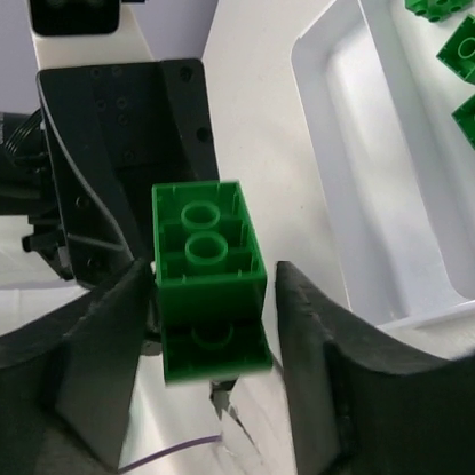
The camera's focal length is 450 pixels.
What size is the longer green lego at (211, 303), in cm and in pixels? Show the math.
Actual size ≈ 6.4 cm
Endpoints: (204, 183), (217, 379)
Size in the image = √((217 - 204)² + (379 - 183)²) = 196 px
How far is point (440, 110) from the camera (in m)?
0.326
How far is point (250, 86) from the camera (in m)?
0.564
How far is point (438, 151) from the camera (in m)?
0.324
